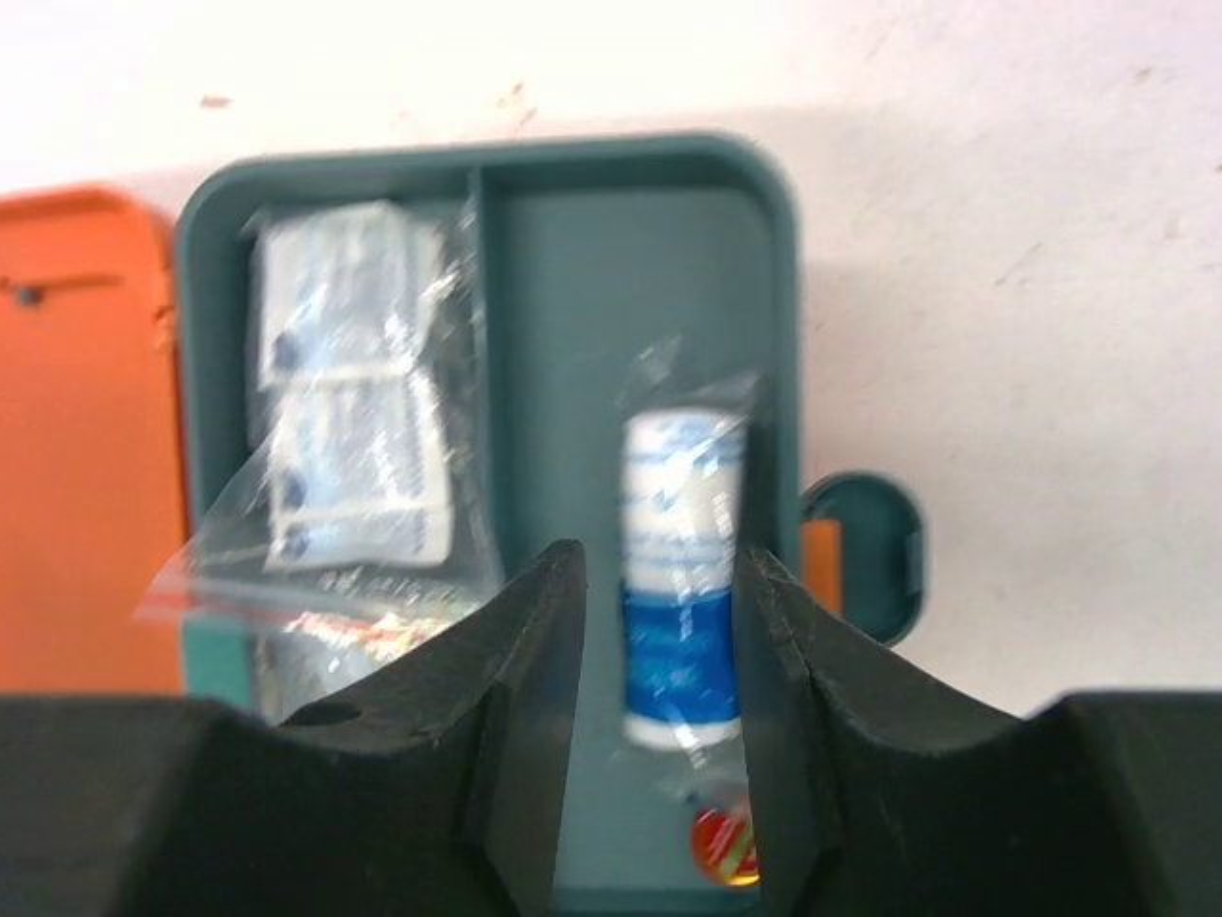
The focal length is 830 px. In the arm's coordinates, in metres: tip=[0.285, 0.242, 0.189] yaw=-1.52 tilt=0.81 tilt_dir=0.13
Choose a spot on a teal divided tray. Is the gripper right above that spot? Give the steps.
Teal divided tray: pixel (632, 163)
Where the gripper would land: (674, 521)
Error right in the picture ≈ -0.012 m
Error up in the picture ≈ 0.086 m
Picture right, in the arm's axes = (cos(yaw), sin(yaw)) = (cos(-1.52), sin(-1.52)) = (0.051, -0.999)
Picture up, in the arm's axes = (-sin(yaw), cos(yaw)) = (0.999, 0.051)
Move = error right × picture right + error up × picture up = -0.012 × (0.051, -0.999) + 0.086 × (0.999, 0.051) = (0.085, 0.016) m
Target = tip + move = (0.285, 0.242) + (0.085, 0.016) = (0.370, 0.258) m
Distance to move = √(0.085² + 0.016²) = 0.086 m
Lined up (within 0.02 m)? 0.086 ≥ 0.02, so no
